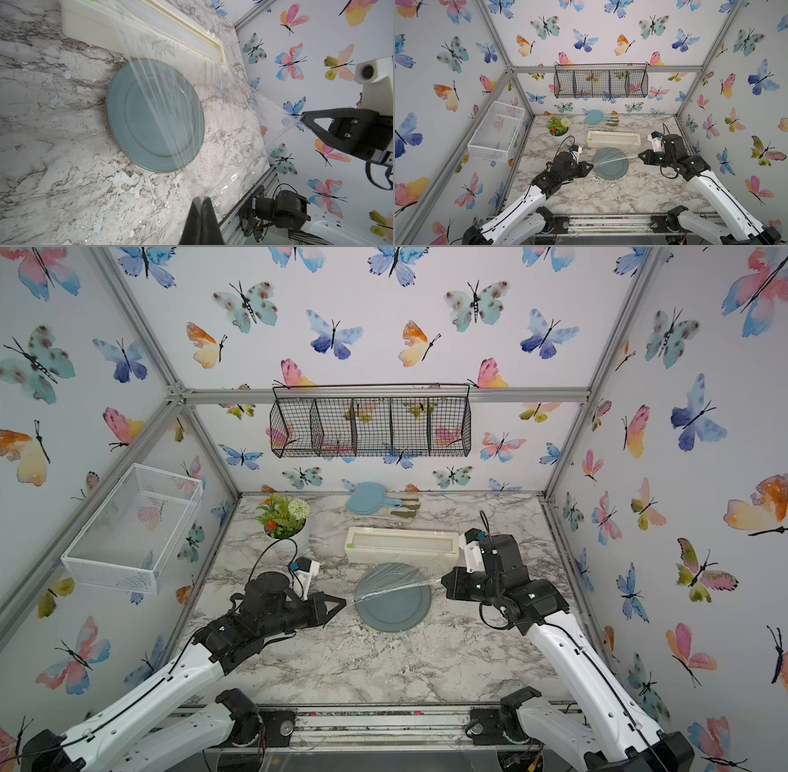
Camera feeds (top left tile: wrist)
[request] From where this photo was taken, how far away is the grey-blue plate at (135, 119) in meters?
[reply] 0.260 metres
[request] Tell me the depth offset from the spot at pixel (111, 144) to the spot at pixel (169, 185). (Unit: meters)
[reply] 0.057 metres
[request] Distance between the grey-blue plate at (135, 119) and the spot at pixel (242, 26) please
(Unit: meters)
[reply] 0.810 metres
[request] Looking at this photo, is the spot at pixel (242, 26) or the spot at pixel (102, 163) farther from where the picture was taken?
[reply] the spot at pixel (242, 26)
